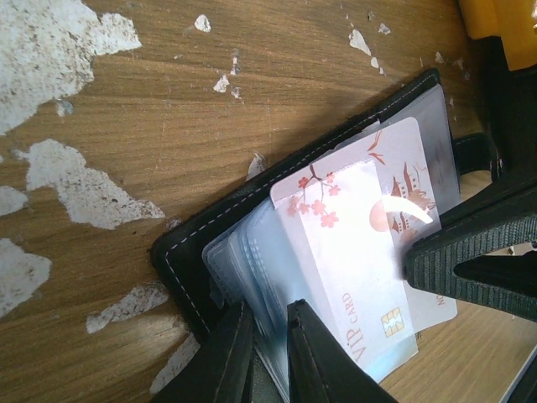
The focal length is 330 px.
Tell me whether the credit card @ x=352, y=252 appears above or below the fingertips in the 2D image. above
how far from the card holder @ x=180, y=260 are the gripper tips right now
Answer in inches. roughly 1.3in
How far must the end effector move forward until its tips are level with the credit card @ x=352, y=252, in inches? roughly 0.8in
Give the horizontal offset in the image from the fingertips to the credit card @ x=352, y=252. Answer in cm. right: 2.8cm
